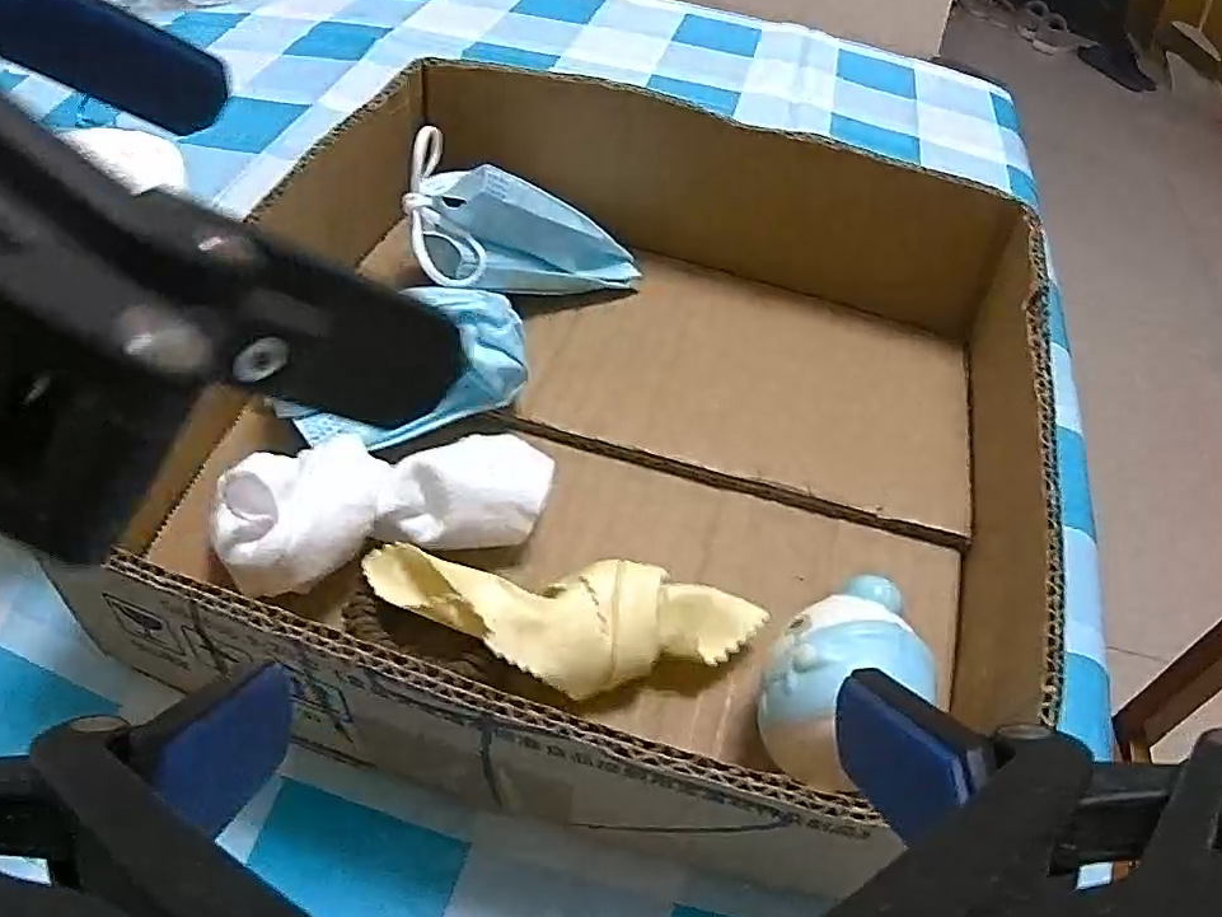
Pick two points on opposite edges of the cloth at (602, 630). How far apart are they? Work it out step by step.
Real size ≈ 8.6 cm
Opposite edges: (426, 618), (751, 641)
Size in pixels = √((751 − 426)² + (641 − 618)²) = 326 px
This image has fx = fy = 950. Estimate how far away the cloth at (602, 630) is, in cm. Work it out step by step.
Depth = focal length × real size ÷ size in pixels = 950 × 8.6 ÷ 326 = 25.1 cm
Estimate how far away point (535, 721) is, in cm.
18.4
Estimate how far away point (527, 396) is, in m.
0.32
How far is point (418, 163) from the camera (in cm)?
32.3
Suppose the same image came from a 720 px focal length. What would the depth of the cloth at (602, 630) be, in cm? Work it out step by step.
Depth = focal length × real size ÷ size in pixels = 720 × 8.6 ÷ 326 = 19.0 cm
